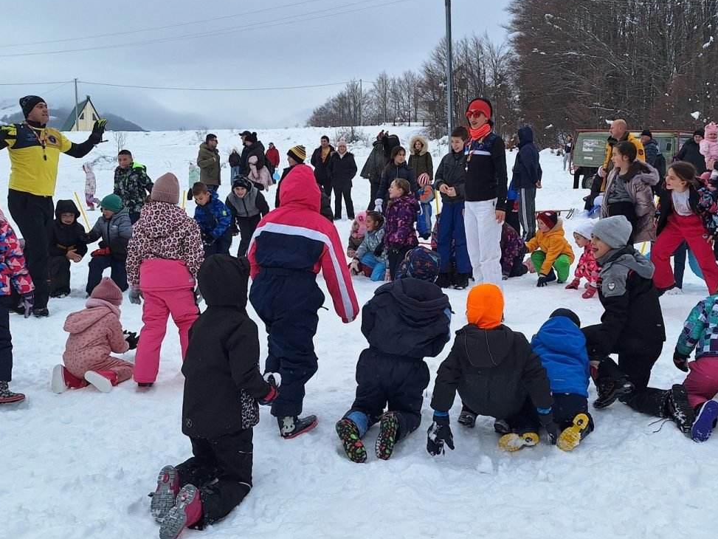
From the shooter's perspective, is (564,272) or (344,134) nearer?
(564,272)

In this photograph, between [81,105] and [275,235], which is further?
[81,105]

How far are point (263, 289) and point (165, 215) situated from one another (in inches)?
56.9

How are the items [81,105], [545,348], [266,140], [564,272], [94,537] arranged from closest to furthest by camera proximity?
[94,537], [545,348], [564,272], [266,140], [81,105]

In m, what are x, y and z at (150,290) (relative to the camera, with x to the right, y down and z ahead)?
(-1.65, 0.17, 5.30)

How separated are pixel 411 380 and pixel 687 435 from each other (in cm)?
177

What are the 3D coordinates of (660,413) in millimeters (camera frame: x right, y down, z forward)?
(2027, 965, 4282)

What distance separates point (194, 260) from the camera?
17.9ft

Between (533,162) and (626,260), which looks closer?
(626,260)

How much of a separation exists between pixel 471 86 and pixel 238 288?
4825 centimetres

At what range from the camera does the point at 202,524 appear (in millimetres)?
3336

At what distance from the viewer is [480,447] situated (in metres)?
4.15

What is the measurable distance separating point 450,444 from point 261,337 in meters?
3.17

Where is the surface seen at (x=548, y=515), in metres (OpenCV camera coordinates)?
(0.98, 1.27, 3.34)

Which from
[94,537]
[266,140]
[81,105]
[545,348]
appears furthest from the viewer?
[81,105]

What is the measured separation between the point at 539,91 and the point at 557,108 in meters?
1.77

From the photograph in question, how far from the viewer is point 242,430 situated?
3613 mm

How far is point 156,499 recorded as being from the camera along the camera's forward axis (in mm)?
3355

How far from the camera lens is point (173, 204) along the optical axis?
5648mm

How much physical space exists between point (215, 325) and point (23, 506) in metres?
1.33

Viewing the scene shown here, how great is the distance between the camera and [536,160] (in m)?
9.50

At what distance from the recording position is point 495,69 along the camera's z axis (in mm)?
47904

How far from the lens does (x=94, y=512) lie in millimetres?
3481
